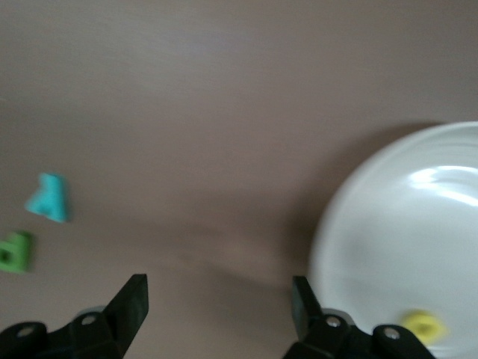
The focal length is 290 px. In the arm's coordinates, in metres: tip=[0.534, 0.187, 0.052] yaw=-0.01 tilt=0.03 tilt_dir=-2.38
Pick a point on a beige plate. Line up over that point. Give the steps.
Beige plate: pixel (388, 225)
Going straight down, the gripper lands at: (227, 247)
Gap right in the picture ≈ 0.119 m
Gap up in the picture ≈ 0.018 m
Picture right, in the arm's axes = (cos(yaw), sin(yaw)) = (cos(-0.01), sin(-0.01)) = (1.000, -0.010)
Picture up, in the arm's axes = (-sin(yaw), cos(yaw)) = (0.010, 1.000)
Move = gap right · picture right + gap up · picture up = 0.119 · (1.000, -0.010) + 0.018 · (0.010, 1.000) = (0.119, 0.017) m
New position = tip + move = (0.534, 0.187) + (0.119, 0.017) = (0.653, 0.204) m
Distance to move = √(0.119² + 0.017²) = 0.120 m
Lined up before moving (within 0.02 m)? 0.120 ≥ 0.02, so no
